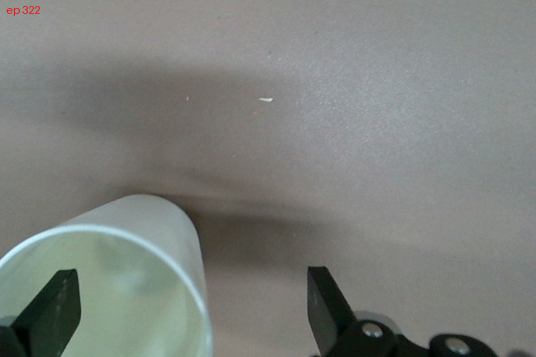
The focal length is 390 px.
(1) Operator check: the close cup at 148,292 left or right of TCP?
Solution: Left!
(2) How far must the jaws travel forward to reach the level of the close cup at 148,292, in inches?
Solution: Roughly 1.3 in.
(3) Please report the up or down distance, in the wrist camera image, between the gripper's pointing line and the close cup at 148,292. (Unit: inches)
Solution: The close cup at 148,292 is 1.0 in down.
